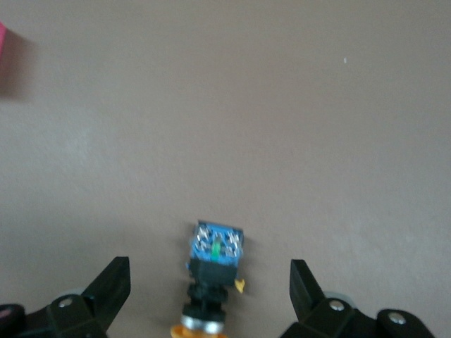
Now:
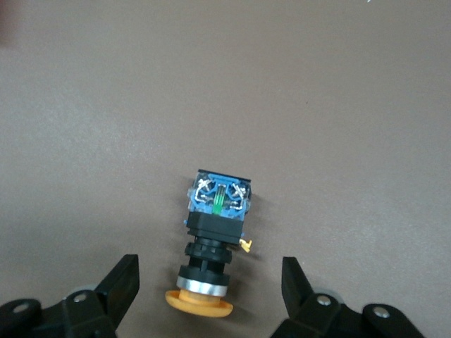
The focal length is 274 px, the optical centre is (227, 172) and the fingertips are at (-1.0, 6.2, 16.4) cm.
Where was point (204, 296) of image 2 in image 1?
[204, 332]
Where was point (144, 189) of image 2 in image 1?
[150, 234]
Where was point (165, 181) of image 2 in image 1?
[169, 226]
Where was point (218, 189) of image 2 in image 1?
[215, 238]
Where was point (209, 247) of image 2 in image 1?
[208, 290]
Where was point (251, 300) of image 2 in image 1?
[245, 333]
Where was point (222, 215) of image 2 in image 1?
[219, 260]
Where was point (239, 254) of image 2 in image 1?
[234, 293]
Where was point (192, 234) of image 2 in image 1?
[193, 278]
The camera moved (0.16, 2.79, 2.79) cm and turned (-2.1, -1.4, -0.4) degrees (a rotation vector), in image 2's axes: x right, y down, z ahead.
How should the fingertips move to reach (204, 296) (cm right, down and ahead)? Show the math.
In image 1: (204, 332)
Lens distortion: small, but there's too little parallax to triangulate reliably
Depth ≈ 14.2 cm
Right of the camera = (x − centre x) × depth / focal length = (204 − 227) × 14.2 / 274 = -1.2 cm
Down from the camera = (y − centre y) × depth / focal length = (296 − 172) × 14.2 / 274 = 6.4 cm
Offset = (right, down, depth) − fingertips = (-1.2, 6.4, 14.2) − (-1.0, 6.2, 16.4) = (-0.2, 0.2, -2.2) cm
Between the fingers? yes
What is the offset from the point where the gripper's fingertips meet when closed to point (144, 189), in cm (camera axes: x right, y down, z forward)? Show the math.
In image 1: (150, 234)
Lens distortion: small
Corrected for the turn = (150, 234) rotated by (2.1, 1.4, 0.4) degrees = (157, 223)
Disparity in y = 223 − 189 = 34 px
Pixels from centre = 223 − 172 = 51 px
Depth = (focal length × move down − pixels from centre × move ahead) / disparity = (274 × 2.79 − 51 × 2.79) / 34 = (764.46 − 142.29) / 34 = 622.17 / 34 = 18.3 cm
Right of the camera = (x − centre x) × depth / focal length = (144 − 227) × 18.3 / 274 = -5.5 cm
Down from the camera = (y − centre y) × depth / focal length = (189 − 172) × 18.3 / 274 = 1.1 cm
Offset = (right, down, depth) − fingertips = (-5.5, 1.1, 18.3) − (-1.0, 6.2, 16.4) = (-4.5, -5.1, 1.9) cm
Between the fingers? no
